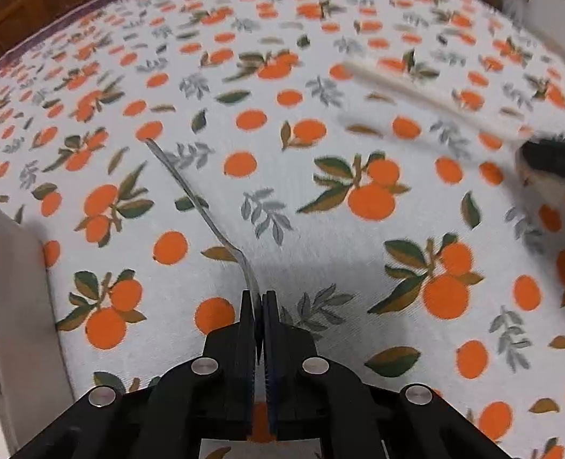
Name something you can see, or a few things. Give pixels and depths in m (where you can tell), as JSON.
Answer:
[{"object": "blurred white utensil", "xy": [420, 93]}, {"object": "grey organizer box", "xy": [29, 278], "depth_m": 0.152}, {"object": "thin metal utensil", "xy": [189, 193], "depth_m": 0.195}]

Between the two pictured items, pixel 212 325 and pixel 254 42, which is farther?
pixel 254 42

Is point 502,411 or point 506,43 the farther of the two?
point 506,43

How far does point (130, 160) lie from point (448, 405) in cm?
23.1

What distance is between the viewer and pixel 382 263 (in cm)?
16.6

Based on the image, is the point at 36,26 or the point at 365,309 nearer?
the point at 365,309

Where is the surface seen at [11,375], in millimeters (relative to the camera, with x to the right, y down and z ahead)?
(-121, 69, 101)

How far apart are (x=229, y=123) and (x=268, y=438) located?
0.197 meters

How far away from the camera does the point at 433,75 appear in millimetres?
235

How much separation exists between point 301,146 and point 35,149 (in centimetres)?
24.5

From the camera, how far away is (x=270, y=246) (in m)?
0.175

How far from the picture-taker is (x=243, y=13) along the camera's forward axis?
12.15 inches

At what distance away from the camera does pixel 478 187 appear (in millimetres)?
182

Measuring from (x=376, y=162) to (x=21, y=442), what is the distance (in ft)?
0.784

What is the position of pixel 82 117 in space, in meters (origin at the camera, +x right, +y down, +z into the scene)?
(-0.181, -0.102, 0.248)

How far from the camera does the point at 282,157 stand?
0.666 feet

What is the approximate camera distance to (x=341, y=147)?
20.4cm

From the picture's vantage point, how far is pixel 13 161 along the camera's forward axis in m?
0.236
